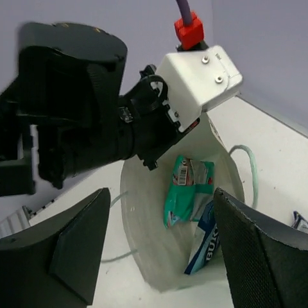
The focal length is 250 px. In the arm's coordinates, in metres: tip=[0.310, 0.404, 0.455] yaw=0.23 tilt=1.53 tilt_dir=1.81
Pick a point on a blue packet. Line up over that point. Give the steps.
Blue packet: pixel (205, 240)
Spot straight below the gripper: (212, 299)
Offset right in the image ≈ 0.008 m (as if seen from straight overhead; perspective puts the point's pixel left of the landing spot)
Offset up in the image ≈ 0.061 m
Image right, in the arm's axes = (cos(yaw), sin(yaw)) = (cos(0.23), sin(0.23)) = (0.974, 0.228)
Image up, in the arm's axes = (-sin(yaw), cos(yaw)) = (-0.228, 0.974)
Move = offset right * image right + offset up * image up = 0.008 * (0.974, 0.228) + 0.061 * (-0.228, 0.974) = (-0.006, 0.061) m
Goal = tip + move = (0.310, 0.404) + (-0.006, 0.061) = (0.304, 0.465) m
Distance to move = sqrt((-0.006)^2 + 0.061^2) = 0.061 m
Lined up already (within 0.02 m)? 0.061 >= 0.02, so no
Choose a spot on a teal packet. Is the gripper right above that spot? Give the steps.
Teal packet: pixel (186, 193)
Spot straight below the gripper: (212, 299)
Offset right in the image ≈ -0.018 m
Offset up in the image ≈ 0.151 m
Image right, in the arm's axes = (cos(yaw), sin(yaw)) = (cos(0.23), sin(0.23)) = (0.974, 0.228)
Image up, in the arm's axes = (-sin(yaw), cos(yaw)) = (-0.228, 0.974)
Move = offset right * image right + offset up * image up = -0.018 * (0.974, 0.228) + 0.151 * (-0.228, 0.974) = (-0.052, 0.143) m
Goal = tip + move = (0.310, 0.404) + (-0.052, 0.143) = (0.258, 0.547) m
Distance to move = sqrt((-0.052)^2 + 0.143^2) = 0.152 m
Lined up (within 0.02 m)? 0.152 >= 0.02, so no
